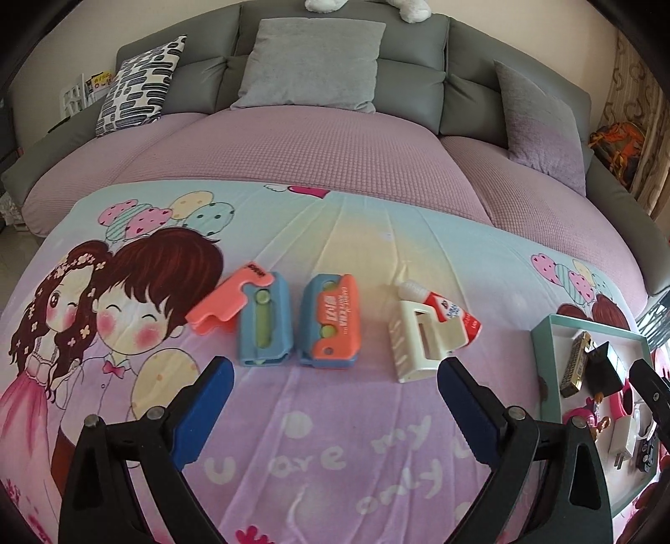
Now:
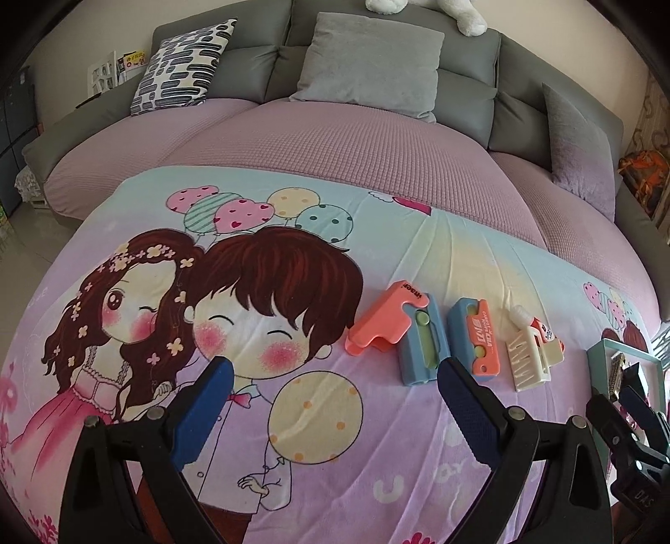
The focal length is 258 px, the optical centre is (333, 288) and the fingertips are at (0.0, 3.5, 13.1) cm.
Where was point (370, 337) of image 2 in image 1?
[202, 316]
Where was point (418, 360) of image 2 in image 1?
[247, 339]
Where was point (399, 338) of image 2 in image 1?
[230, 317]
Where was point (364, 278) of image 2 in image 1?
[225, 264]
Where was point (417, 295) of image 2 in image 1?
[260, 274]
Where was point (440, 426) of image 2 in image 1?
[278, 413]
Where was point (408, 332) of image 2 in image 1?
[243, 310]
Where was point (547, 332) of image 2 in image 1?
[450, 309]
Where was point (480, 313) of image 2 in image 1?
[339, 289]
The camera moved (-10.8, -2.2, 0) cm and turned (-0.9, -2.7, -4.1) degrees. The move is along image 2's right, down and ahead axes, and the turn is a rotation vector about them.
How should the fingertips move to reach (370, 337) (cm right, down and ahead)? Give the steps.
Same point in image 1: (202, 316)
Lens distortion: too large to triangulate
Estimated depth ~ 16.5 cm
Right of the camera = (x - centre x) * depth / focal length = (370 - 333) * 16.5 / 258 = 2.4 cm
Down from the camera = (y - centre y) * depth / focal length = (337 - 288) * 16.5 / 258 = 3.1 cm
Offset = (right, down, depth) - fingertips = (2.4, 3.1, 16.5) - (0.0, 3.5, 13.1) = (2.4, -0.4, 3.4) cm
Between the fingers? no
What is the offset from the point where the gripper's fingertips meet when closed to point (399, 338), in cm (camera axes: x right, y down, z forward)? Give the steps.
Same point in image 1: (230, 317)
Lens distortion: small
With the camera's turn undone = (230, 317) rotated by (0.9, 2.7, 4.1) degrees = (242, 306)
Parallax in x = 242 - 399 = -157 px
Pixels from centre = 242 - 333 = -91 px
Depth = (focal length * move right - pixels from centre * move ahead) / parallax = (258 * (-10.8) - (-91) * 0) / (-157) = (-2786.4 - 0) / (-157) = -2786.4 / (-157) = 17.7 cm
Right of the camera ~ 4.7 cm
Down from the camera ~ 3.6 cm
Offset = (right, down, depth) - fingertips = (4.7, 3.6, 17.7) - (0.0, 3.5, 13.1) = (4.7, 0.1, 4.6) cm
Between the fingers? no
